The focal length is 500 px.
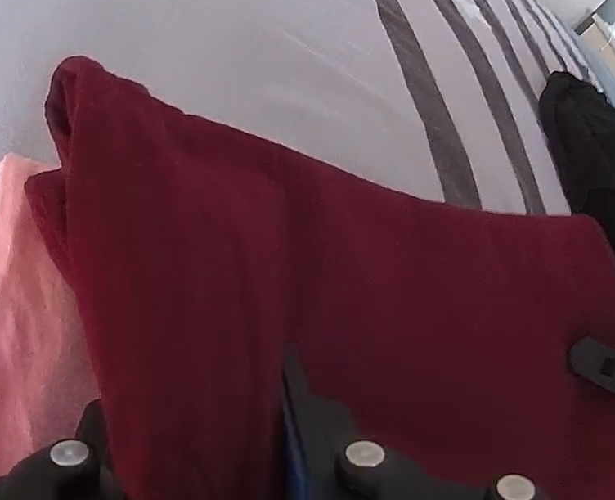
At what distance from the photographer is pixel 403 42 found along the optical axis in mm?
388

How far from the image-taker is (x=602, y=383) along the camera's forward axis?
0.210 metres

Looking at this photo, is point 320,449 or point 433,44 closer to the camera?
point 320,449

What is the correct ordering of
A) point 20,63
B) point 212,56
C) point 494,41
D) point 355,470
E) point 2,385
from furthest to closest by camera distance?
point 494,41 → point 212,56 → point 20,63 → point 2,385 → point 355,470

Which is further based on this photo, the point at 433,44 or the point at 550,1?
the point at 550,1

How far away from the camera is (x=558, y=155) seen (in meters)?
0.460

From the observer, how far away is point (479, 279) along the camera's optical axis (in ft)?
0.747

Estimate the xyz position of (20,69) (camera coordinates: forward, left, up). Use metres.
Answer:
(0.189, 0.126, 0.081)

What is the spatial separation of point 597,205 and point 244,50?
0.360 m

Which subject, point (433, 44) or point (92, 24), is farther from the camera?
point (433, 44)

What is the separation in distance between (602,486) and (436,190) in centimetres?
20.4

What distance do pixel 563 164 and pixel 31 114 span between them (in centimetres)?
46.2

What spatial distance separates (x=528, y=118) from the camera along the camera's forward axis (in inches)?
18.44

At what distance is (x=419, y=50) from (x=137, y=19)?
0.817ft

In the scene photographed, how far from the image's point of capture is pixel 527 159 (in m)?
0.421

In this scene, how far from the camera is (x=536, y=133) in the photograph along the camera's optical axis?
46.4cm

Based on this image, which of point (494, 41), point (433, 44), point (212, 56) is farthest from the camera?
point (494, 41)

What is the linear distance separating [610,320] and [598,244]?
0.048m

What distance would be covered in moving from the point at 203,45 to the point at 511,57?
1.374 feet

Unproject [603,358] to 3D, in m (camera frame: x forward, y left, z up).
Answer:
(0.213, -0.147, -0.053)

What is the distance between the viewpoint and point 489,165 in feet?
1.225

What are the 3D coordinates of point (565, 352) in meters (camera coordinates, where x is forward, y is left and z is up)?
(0.228, -0.132, -0.052)

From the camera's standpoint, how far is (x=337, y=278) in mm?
165
